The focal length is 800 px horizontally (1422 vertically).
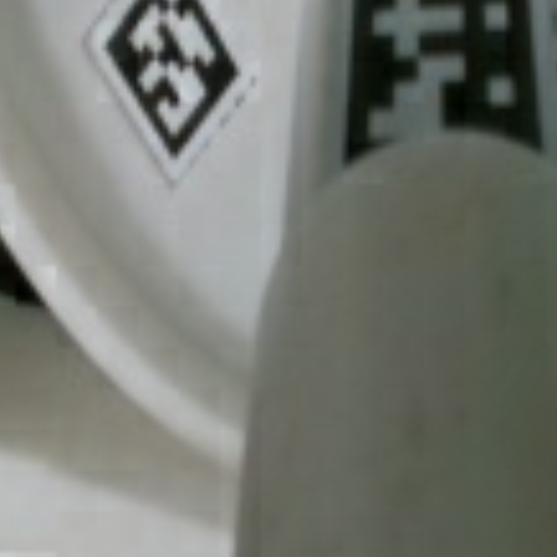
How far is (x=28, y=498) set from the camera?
0.623ft

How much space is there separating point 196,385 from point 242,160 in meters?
0.033

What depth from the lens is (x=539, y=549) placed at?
6.6cm

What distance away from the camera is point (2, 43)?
17.8cm

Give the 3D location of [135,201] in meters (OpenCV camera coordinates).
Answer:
(-0.032, -0.010, 0.190)

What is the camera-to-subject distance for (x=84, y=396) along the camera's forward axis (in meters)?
0.200

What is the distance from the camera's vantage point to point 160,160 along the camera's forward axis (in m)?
0.187

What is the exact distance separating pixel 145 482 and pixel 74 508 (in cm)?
1.5

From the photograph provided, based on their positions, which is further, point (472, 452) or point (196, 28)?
point (196, 28)

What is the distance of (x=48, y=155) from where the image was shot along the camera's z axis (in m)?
0.185

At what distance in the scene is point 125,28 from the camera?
177mm

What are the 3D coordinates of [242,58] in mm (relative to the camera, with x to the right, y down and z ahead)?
(-8, -27, 177)

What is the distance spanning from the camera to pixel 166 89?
0.595 ft

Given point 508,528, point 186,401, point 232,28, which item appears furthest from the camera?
point 186,401

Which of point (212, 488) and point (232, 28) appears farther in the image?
point (212, 488)

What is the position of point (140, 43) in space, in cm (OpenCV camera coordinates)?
(-2.9, -2.8, 17.8)

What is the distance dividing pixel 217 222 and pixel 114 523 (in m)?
0.045

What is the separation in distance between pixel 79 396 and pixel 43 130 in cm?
3.7

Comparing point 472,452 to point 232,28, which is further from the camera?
point 232,28

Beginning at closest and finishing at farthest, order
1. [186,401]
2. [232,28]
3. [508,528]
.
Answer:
[508,528]
[232,28]
[186,401]

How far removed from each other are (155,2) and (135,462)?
0.061m

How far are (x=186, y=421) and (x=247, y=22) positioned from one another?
5.7 cm

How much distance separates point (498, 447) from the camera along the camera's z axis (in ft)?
0.225
